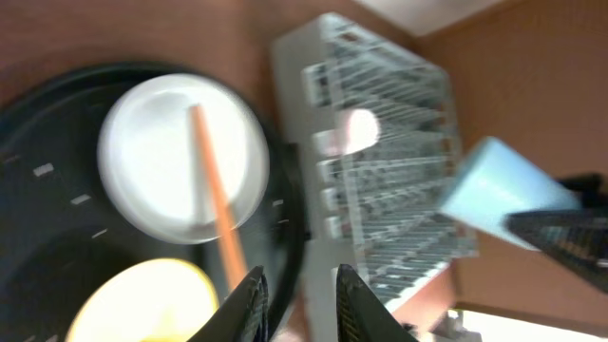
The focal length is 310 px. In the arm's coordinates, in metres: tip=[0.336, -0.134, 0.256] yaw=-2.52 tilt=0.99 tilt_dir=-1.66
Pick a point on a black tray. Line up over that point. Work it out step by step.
Black tray: at (58, 262)
Going straight down, the gripper lands at: (97, 254)
Error right in the image ≈ -0.028 m
Error up in the image ≈ -0.007 m
Image right, in the arm's axes = (cos(yaw), sin(yaw)) = (cos(-2.52), sin(-2.52)) = (-0.813, -0.582)
Image up, in the arm's axes = (-sin(yaw), cos(yaw)) = (0.582, -0.813)
Move = error right × image right + error up × image up = -0.028 × (-0.813, -0.582) + (-0.007) × (0.582, -0.813) = (0.019, 0.022) m
Goal = tip + move = (0.336, -0.134) + (0.019, 0.022) = (0.355, -0.112) m
Length of the move = √(0.019² + 0.022²) = 0.029 m
Already lined up (within 0.02 m)? 0.029 ≥ 0.02, so no
